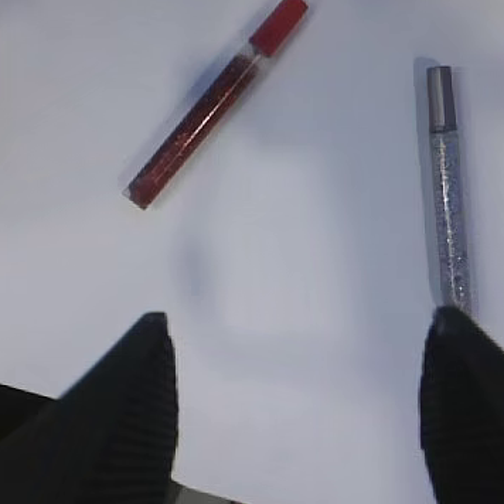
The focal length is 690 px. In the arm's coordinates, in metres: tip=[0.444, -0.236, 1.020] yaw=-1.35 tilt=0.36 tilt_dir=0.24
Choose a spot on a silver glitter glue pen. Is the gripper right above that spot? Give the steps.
Silver glitter glue pen: pixel (445, 129)
Going straight down, the gripper lands at: (289, 201)
Offset right in the picture ≈ 0.077 m
Offset up in the picture ≈ 0.037 m
Picture right, in the arm's axes = (cos(yaw), sin(yaw)) = (cos(-1.35), sin(-1.35)) = (0.219, -0.976)
Picture up, in the arm's axes = (-sin(yaw), cos(yaw)) = (0.976, 0.219)
Move = offset right × picture right + offset up × picture up = 0.077 × (0.219, -0.976) + 0.037 × (0.976, 0.219) = (0.053, -0.067) m
Goal = tip + move = (0.444, -0.236) + (0.053, -0.067) = (0.497, -0.303) m
Length of the move = √(0.053² + (-0.067)²) = 0.085 m
Lined up (within 0.02 m)? 0.085 ≥ 0.02, so no
